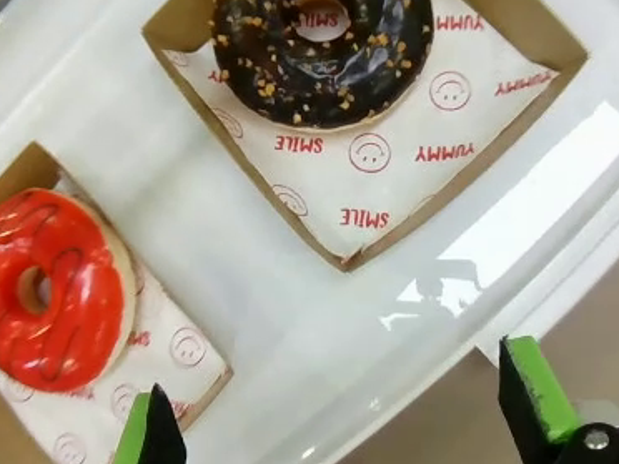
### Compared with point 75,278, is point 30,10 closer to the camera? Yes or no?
No

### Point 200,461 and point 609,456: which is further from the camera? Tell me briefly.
Point 200,461.

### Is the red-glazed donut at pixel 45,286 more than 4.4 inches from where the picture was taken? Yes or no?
Yes

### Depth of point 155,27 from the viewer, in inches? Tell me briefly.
Maybe 9.7 inches.

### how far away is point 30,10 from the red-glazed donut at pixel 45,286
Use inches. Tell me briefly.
About 6.0 inches.

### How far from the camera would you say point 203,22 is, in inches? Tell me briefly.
9.9 inches.

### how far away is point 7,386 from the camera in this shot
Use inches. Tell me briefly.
Close to 11.0 inches.

